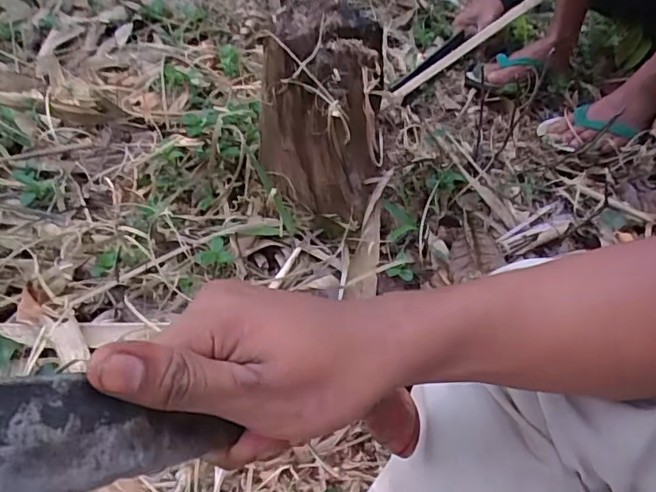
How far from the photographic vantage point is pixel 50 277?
2.230ft

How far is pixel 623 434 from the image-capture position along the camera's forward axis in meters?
0.304

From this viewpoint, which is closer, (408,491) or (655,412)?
(655,412)

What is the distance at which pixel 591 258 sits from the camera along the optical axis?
307 millimetres

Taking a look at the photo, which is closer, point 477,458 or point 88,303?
point 477,458

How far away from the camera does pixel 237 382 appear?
20.2 cm

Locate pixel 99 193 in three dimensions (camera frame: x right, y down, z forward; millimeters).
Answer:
(-331, -75, 824)

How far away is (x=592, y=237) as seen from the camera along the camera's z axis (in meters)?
0.687

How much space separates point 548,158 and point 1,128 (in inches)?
32.74

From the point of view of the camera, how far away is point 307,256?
0.663 metres

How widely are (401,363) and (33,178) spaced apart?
749 mm

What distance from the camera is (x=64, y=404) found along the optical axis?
0.567 feet

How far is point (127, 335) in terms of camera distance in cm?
60.9

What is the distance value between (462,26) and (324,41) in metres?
0.453

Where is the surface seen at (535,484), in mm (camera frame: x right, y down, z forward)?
(125, 144, 316)

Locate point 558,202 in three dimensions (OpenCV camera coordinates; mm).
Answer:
(321, -61, 747)

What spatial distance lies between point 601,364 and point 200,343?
0.207 m

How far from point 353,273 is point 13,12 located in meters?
1.014

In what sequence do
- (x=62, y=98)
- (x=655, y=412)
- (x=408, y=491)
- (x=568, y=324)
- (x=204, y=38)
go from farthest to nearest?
(x=204, y=38)
(x=62, y=98)
(x=408, y=491)
(x=655, y=412)
(x=568, y=324)

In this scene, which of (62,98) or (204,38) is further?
(204,38)

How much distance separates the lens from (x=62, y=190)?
0.832 metres

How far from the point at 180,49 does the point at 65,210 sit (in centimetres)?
41.9

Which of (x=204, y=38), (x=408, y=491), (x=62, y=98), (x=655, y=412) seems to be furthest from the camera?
(x=204, y=38)
